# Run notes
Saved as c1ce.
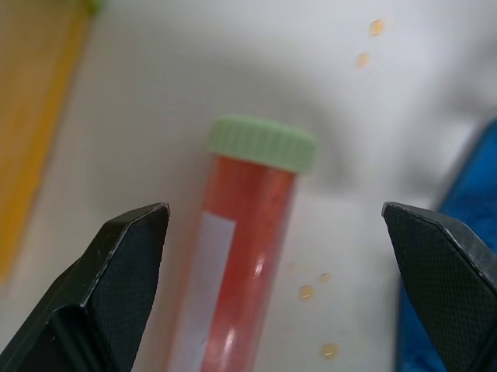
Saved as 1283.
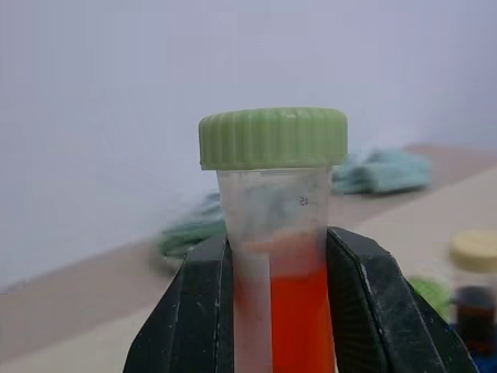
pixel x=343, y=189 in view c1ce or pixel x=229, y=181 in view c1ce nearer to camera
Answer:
pixel x=229, y=181 in view c1ce
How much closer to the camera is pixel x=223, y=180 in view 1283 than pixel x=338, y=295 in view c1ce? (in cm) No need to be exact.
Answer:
3
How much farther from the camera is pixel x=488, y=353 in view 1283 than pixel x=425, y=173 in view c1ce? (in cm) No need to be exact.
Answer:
14
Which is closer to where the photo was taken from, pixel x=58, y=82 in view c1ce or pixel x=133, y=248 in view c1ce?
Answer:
pixel x=133, y=248 in view c1ce
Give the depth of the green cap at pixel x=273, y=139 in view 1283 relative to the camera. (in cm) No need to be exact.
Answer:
8
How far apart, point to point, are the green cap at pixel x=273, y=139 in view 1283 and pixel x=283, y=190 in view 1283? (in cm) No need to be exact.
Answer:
1
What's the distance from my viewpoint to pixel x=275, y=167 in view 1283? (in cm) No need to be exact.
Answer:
9
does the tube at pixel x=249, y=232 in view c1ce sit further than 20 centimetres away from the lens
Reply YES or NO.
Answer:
NO
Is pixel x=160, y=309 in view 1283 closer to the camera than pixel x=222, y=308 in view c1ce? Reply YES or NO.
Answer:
YES
